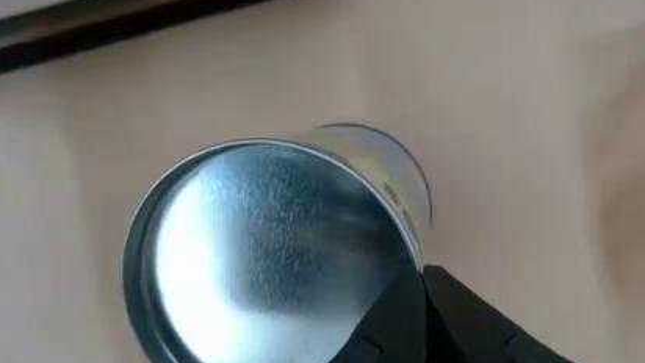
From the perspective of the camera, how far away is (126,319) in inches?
9.75

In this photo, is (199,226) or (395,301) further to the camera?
(199,226)

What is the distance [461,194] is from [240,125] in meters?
0.107

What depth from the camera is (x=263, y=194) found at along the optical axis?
0.369 ft

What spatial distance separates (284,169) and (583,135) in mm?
173

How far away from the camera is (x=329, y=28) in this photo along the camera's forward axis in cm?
23.7

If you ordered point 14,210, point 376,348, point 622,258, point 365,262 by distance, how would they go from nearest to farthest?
point 376,348
point 365,262
point 622,258
point 14,210

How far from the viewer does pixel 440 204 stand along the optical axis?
23.1 centimetres

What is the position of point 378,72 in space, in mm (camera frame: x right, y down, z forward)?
(26, -50, 235)

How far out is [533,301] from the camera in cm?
22.6

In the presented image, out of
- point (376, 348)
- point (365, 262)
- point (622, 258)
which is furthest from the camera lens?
point (622, 258)

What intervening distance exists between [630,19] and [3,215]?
306 millimetres

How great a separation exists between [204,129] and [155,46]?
0.144ft

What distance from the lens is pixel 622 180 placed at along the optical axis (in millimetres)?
223

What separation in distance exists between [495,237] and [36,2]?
210mm

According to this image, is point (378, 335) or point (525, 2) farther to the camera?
point (525, 2)

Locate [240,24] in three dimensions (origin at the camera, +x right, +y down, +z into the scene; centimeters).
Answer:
(-3.7, -7.2, 24.1)

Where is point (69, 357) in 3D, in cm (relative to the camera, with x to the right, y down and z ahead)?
(-11.9, 8.4, 24.7)

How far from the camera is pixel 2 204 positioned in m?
0.251

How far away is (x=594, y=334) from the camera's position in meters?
0.223

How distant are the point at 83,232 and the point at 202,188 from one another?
158 millimetres

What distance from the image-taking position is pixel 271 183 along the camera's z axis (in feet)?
0.368

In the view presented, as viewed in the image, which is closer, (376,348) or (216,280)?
(376,348)
